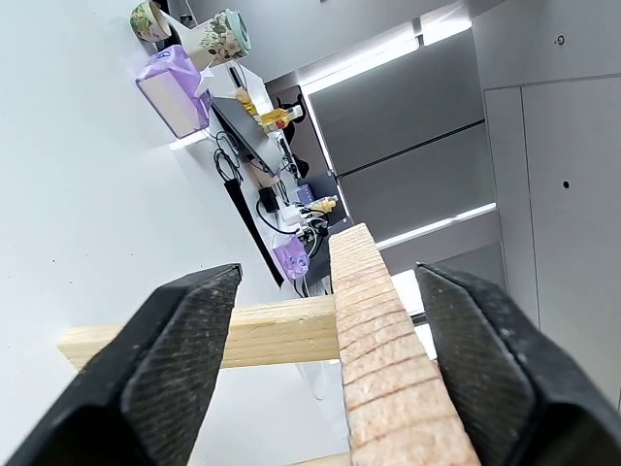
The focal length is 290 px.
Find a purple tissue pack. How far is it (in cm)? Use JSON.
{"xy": [169, 80], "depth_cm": 43.5}
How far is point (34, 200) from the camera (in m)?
0.226
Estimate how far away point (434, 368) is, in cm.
6.7
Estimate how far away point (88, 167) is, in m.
0.290
